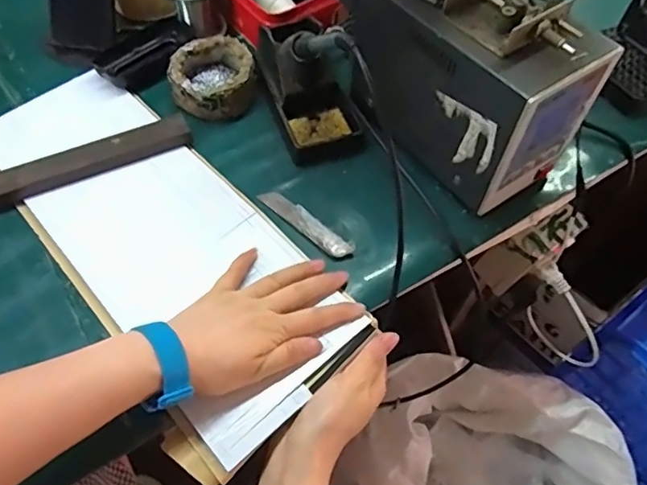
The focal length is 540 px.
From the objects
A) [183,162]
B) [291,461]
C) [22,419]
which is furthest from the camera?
[183,162]

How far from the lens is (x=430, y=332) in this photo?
0.771m

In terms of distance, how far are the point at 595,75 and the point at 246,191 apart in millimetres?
297

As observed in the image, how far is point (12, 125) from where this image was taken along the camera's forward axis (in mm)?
533

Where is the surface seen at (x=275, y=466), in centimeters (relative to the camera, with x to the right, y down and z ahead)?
(-3.5, 15.9, 38.0)

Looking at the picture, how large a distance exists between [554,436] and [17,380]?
0.672m

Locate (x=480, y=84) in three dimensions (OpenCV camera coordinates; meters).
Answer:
(0.114, -0.117, 0.411)

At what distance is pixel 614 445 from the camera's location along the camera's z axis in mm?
723

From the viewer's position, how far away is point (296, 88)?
1.694ft

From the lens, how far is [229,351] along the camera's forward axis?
36.8 centimetres

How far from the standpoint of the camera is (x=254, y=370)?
1.243 ft

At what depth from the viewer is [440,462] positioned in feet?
2.503

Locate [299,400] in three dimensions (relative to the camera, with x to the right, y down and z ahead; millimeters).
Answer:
(-18, 115, 391)

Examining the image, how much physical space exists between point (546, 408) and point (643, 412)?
20.8 centimetres

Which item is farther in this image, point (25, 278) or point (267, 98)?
point (267, 98)

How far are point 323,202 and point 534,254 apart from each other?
214 mm

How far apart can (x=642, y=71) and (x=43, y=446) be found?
0.634 metres

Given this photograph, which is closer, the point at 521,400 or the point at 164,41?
the point at 164,41

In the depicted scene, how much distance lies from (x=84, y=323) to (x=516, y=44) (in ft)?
1.278

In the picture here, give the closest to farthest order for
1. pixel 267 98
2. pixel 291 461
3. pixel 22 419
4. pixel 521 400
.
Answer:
pixel 22 419 < pixel 291 461 < pixel 267 98 < pixel 521 400

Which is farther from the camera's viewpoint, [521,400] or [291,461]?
[521,400]

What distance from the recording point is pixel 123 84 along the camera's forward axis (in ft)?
1.853

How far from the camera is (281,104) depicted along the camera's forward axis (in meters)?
0.528
